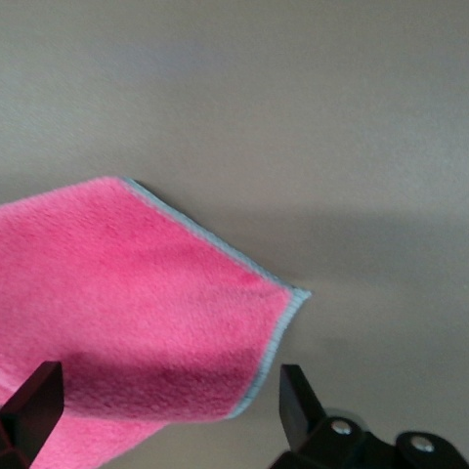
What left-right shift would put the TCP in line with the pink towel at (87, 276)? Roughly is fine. Left: 4 cm.
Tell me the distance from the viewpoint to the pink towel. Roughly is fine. 17 cm.
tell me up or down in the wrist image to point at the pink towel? Up.
